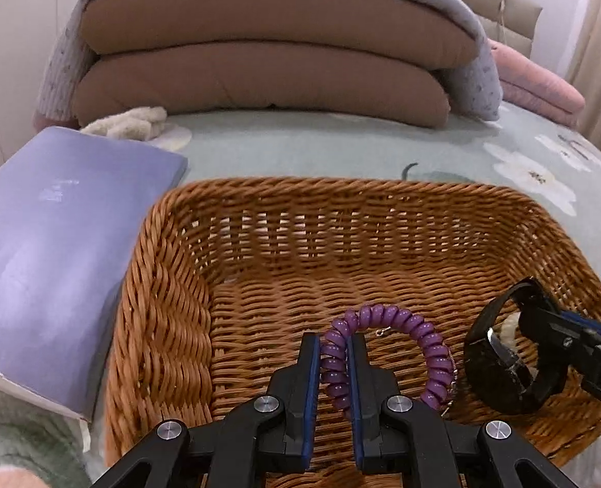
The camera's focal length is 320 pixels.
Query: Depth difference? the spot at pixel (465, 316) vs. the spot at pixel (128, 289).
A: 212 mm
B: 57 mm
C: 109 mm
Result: B
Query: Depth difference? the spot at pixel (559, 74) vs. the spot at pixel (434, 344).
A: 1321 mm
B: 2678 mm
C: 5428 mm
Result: A
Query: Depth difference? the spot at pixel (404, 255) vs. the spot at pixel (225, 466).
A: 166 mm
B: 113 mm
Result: A
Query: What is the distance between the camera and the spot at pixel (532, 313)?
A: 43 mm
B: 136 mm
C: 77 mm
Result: B
